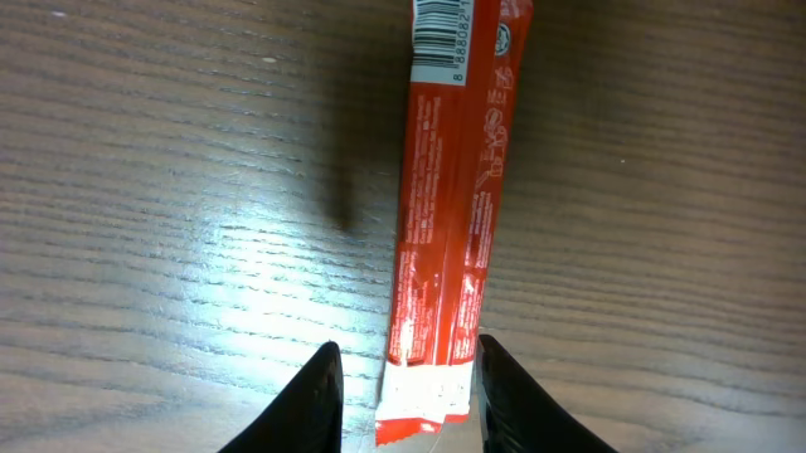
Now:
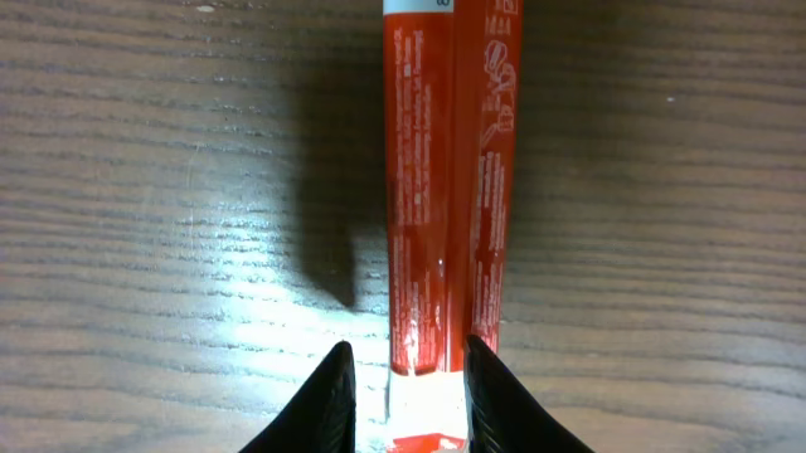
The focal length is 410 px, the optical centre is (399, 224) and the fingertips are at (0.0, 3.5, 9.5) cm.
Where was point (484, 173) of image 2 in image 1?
[476, 207]
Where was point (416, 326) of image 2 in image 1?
[412, 325]
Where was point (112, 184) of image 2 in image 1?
[172, 190]
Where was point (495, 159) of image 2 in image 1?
[486, 197]
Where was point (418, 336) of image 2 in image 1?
[413, 334]
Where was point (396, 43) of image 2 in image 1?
[419, 104]
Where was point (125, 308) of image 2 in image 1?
[165, 294]
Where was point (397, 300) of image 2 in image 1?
[399, 302]
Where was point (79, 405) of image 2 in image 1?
[112, 376]
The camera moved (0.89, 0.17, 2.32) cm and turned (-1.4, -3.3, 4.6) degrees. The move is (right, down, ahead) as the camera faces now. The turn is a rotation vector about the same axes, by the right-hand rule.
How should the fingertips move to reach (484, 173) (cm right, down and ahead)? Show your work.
In image 1: (476, 207)
Lens distortion: small
Without the rotation = (476, 207) rotated by (1.4, 3.3, -4.6) degrees = (499, 190)
Disparity in y = 190 - 173 = 17 px
Pixels from centre = 190 - 224 = -34 px
Depth = (focal length × move down - pixels from centre × move ahead) / disparity = (410 × 0.17 - (-34) × 2.32) / 17 = (69.7 - (-78.88)) / 17 = 148.58 / 17 = 8.7 cm
Right of the camera = (x - centre x) × depth / focal length = (484 - 399) × 8.7 / 410 = 1.8 cm
Down from the camera = (y - centre y) × depth / focal length = (173 - 224) × 8.7 / 410 = -1.1 cm
Offset = (right, down, depth) - fingertips = (1.8, -1.1, 8.7) - (0.0, 3.5, 9.5) = (1.8, -4.6, -0.8) cm
Between the fingers? no
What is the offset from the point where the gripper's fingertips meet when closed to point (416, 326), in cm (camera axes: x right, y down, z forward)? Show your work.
In image 1: (412, 325)
Lens distortion: small
Without the rotation = (412, 325) rotated by (1.4, 3.3, -4.6) degrees = (443, 313)
Disparity in x = 443 - 416 = 27 px
Pixels from centre = 443 - 399 = 44 px
Depth = (focal length × move right - pixels from centre × move ahead) / disparity = (410 × 0.89 - 44 × 2.32) / 27 = (364.9 - 102.08) / 27 = 262.82 / 27 = 9.7 cm
Right of the camera = (x - centre x) × depth / focal length = (416 - 399) × 9.7 / 410 = 0.4 cm
Down from the camera = (y - centre y) × depth / focal length = (326 - 224) × 9.7 / 410 = 2.4 cm
Offset = (right, down, depth) - fingertips = (0.4, 2.4, 9.7) - (0.0, 3.5, 9.5) = (0.4, -1.1, 0.2) cm
Between the fingers? maybe
